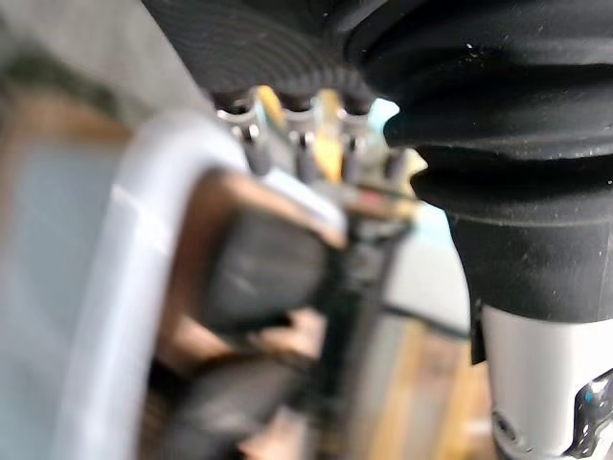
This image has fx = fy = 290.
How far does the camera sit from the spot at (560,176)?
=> 5.6 centimeters
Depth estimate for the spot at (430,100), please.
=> 6.2 centimeters
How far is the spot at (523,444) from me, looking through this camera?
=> 9.3 centimeters
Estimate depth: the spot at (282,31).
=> 7.2 centimeters
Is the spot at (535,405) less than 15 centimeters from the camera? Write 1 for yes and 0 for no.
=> 1
